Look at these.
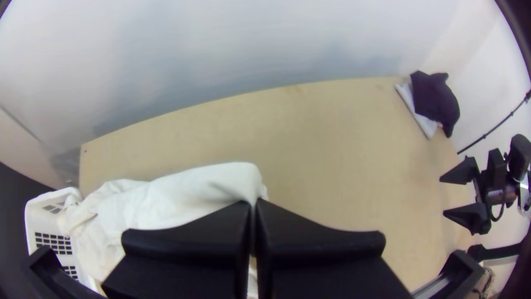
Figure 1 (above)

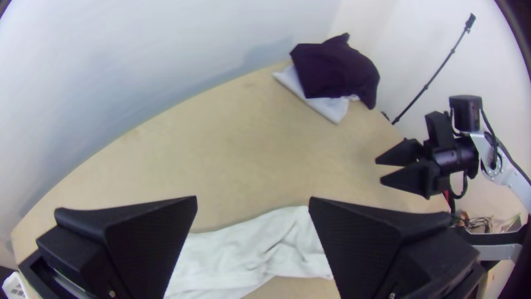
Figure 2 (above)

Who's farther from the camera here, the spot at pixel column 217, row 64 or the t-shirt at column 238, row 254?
the spot at pixel column 217, row 64
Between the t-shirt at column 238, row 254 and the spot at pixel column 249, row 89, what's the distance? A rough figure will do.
37 cm
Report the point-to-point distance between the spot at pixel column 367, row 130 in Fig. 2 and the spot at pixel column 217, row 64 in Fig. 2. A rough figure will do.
48 cm
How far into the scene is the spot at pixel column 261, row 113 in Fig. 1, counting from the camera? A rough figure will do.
42 cm
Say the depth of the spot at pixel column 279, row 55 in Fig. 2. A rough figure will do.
69 cm
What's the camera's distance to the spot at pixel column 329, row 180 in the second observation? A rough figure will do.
36 cm
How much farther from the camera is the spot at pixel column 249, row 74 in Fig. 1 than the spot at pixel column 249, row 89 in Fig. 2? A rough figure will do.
9 cm
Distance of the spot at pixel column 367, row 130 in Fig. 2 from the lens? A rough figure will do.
44 cm
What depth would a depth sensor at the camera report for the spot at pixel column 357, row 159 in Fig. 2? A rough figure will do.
39 cm
